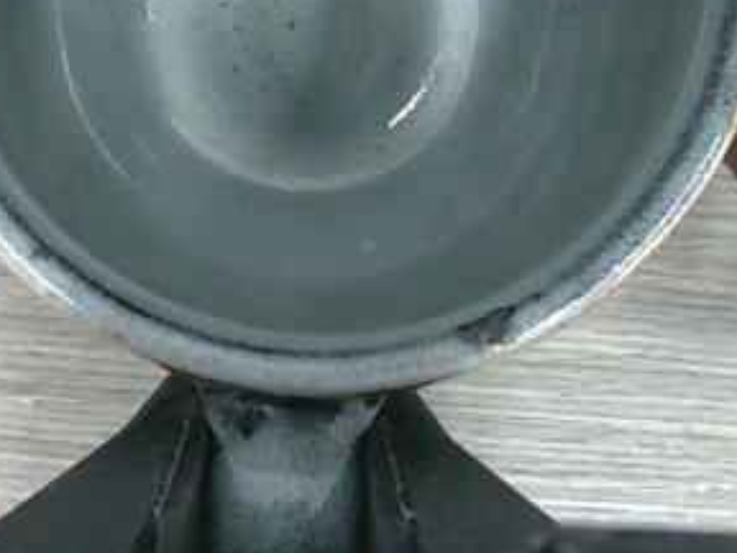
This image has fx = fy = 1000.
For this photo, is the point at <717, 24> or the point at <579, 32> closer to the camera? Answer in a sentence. Between the point at <717, 24> and the point at <579, 32>, the lens is nearest to the point at <717, 24>.
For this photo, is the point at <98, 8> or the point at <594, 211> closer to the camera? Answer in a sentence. Between the point at <98, 8> and the point at <594, 211>, the lens is nearest to the point at <594, 211>.
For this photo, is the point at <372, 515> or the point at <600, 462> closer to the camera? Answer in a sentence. Between the point at <372, 515> and the point at <600, 462>, the lens is nearest to the point at <372, 515>.
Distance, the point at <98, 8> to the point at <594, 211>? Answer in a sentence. The real-world distance between the point at <98, 8> and the point at <594, 211> is approximately 6.5 cm.
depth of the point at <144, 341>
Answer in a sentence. The scene depth at the point at <144, 341> is 8.8 cm.
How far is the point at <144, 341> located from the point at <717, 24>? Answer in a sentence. Taking depth into account, the point at <144, 341> and the point at <717, 24> are 5.9 cm apart.
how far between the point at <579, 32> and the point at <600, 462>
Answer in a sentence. The distance from the point at <579, 32> to the point at <600, 462> is 10.1 cm.
